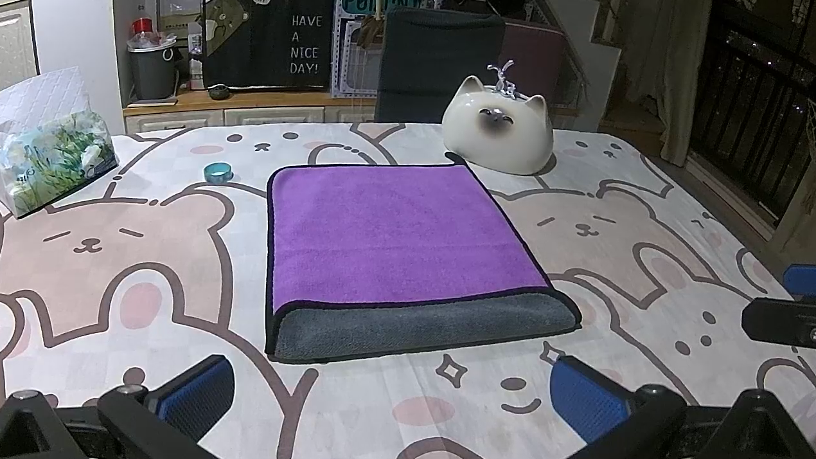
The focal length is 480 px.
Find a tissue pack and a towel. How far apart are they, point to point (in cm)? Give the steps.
Tissue pack: at (50, 158), depth ~ 51.3 cm
Towel: at (394, 242), depth ~ 53.5 cm
Offset across the image ~ 47.0 cm
Depth offset = 53.5 - 51.3 = 2.2 cm
Total distance = sqrt(offset across the image**2 + depth offset**2) = sqrt(47.0**2 + 2.2**2) = 47.1 cm
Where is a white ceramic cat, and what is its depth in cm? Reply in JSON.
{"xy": [500, 129], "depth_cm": 67.8}
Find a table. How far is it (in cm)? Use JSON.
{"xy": [72, 281], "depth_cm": 42.6}
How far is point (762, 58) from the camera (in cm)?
212.2
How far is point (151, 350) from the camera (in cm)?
37.9
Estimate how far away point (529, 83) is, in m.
2.152
